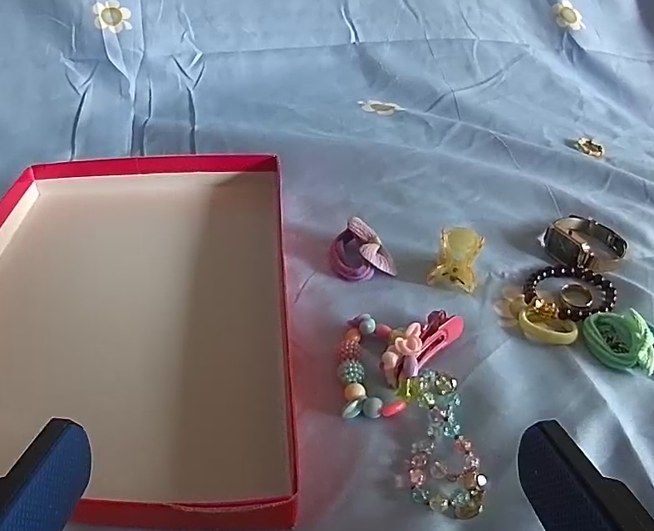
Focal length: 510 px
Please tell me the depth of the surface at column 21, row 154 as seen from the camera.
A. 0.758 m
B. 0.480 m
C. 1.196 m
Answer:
B. 0.480 m
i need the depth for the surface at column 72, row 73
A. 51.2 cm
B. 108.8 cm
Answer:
A. 51.2 cm
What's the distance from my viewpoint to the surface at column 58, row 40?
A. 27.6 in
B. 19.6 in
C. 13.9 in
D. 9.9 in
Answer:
B. 19.6 in
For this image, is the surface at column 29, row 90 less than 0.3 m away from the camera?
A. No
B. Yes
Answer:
A. No
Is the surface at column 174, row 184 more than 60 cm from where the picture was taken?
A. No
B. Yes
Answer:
A. No
